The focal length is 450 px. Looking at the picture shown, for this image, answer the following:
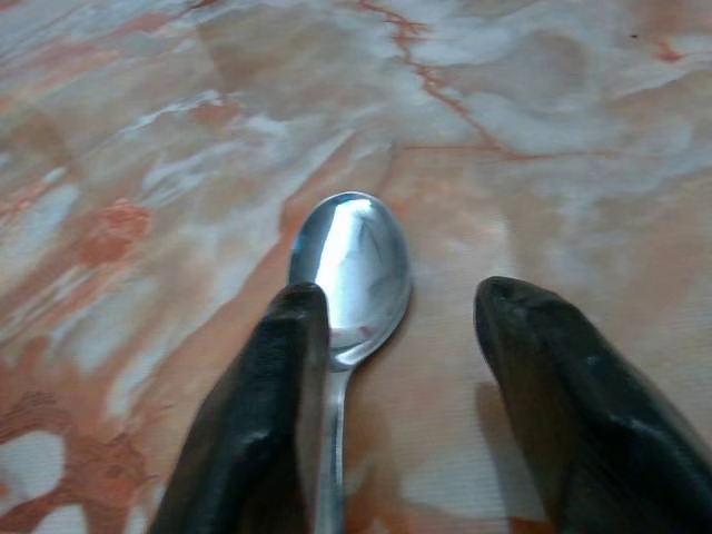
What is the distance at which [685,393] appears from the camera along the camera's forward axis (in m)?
0.112

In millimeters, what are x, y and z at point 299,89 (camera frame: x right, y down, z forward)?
(-33, -100, 258)

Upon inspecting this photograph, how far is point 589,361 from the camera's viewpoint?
0.065 m

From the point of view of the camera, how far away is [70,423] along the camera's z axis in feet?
0.489

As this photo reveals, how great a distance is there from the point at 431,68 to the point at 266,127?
96 millimetres

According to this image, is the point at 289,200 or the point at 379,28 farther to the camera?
the point at 379,28

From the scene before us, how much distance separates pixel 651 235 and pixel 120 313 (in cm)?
19.7

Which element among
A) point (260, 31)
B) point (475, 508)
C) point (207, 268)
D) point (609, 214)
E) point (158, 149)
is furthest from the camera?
point (260, 31)

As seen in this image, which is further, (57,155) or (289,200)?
(57,155)

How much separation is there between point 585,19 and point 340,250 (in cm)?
19.9

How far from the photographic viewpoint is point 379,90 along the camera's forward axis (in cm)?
23.8

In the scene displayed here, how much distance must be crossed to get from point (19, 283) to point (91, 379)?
8.3cm

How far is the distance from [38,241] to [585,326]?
0.249m

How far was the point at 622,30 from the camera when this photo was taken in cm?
22.3

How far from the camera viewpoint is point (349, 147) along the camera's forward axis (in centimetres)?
21.1

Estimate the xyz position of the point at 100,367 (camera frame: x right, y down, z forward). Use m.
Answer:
(-0.094, 0.039, 0.161)

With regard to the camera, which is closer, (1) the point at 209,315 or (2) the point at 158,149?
(1) the point at 209,315

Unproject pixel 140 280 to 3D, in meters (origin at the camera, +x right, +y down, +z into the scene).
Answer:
(-0.091, 0.009, 0.186)

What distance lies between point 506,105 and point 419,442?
15.9cm

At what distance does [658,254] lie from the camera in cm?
14.0

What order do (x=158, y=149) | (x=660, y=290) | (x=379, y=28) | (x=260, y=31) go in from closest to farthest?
(x=660, y=290) < (x=158, y=149) < (x=379, y=28) < (x=260, y=31)

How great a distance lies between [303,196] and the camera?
19.6 cm

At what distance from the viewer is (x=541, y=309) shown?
0.078 m
